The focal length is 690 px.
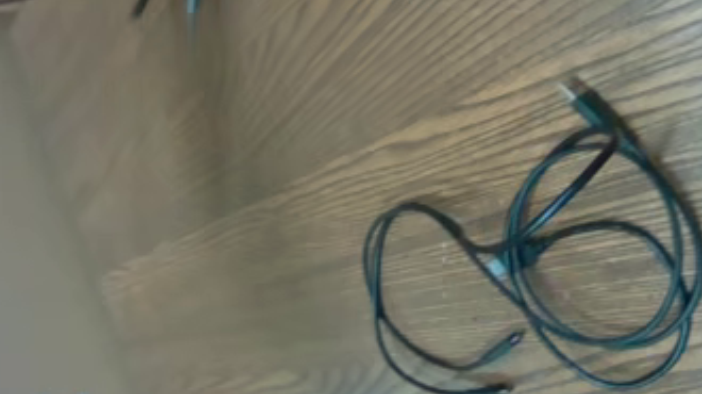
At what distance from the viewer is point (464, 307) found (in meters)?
0.474

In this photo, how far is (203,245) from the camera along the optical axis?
76.0cm

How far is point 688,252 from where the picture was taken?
33.6 centimetres

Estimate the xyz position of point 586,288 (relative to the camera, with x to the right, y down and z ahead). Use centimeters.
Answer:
(13.9, 5.4, 39.2)

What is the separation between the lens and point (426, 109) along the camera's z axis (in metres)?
0.454

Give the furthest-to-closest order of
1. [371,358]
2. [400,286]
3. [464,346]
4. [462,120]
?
1. [371,358]
2. [400,286]
3. [464,346]
4. [462,120]

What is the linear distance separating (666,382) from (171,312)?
0.640 meters

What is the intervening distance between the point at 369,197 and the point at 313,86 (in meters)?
0.097

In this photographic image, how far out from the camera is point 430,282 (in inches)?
19.49

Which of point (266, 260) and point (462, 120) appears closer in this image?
point (462, 120)

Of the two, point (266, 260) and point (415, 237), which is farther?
point (266, 260)

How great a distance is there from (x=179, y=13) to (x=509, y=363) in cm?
44.5

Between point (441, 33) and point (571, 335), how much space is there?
0.202 metres

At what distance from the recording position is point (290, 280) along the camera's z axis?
0.639 meters

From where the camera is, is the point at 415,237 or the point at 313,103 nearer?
the point at 415,237

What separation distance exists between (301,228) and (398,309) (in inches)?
4.86

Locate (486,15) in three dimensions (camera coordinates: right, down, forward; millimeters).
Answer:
(80, -106, 397)

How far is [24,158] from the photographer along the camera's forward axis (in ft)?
3.391

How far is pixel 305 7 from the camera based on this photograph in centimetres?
52.3

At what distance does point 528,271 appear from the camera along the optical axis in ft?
1.383

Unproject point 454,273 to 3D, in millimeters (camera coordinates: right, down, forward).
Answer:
(73, 53, 474)

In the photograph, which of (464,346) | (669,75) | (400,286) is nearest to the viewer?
(669,75)

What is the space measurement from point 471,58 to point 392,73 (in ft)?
0.235
